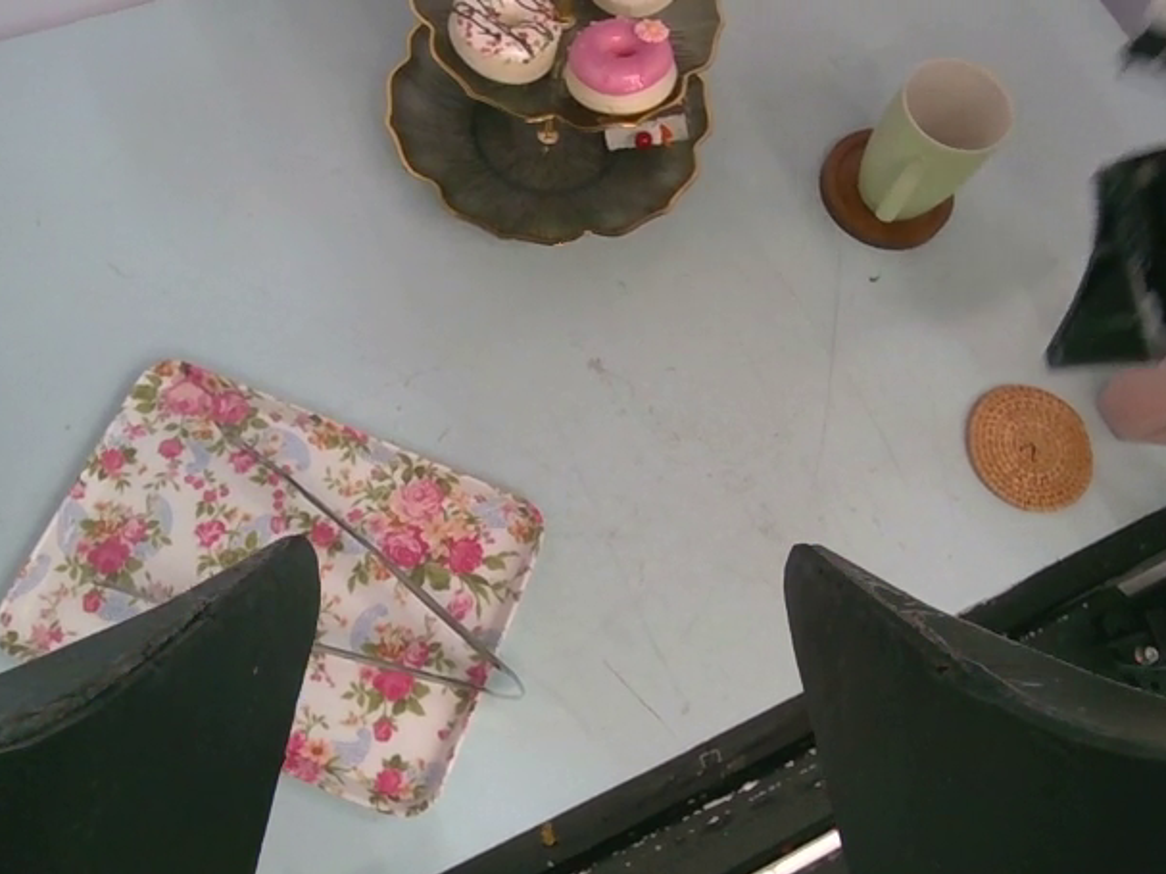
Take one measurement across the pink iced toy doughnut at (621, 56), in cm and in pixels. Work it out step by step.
Physical span: about 6.7 cm
Opposite edges: (565, 66), (675, 66)
Span in pixels = 675 - 565 = 110 px
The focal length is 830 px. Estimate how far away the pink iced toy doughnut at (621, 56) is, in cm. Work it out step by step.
Depth = focal length * physical span / span in pixels = 830 * 6.7 / 110 = 50.6 cm
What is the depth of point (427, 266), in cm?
61.8
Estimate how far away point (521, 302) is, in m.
0.616
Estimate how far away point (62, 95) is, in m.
0.635
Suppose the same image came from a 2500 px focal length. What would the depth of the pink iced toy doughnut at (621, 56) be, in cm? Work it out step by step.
Depth = focal length * physical span / span in pixels = 2500 * 6.7 / 110 = 152.3 cm
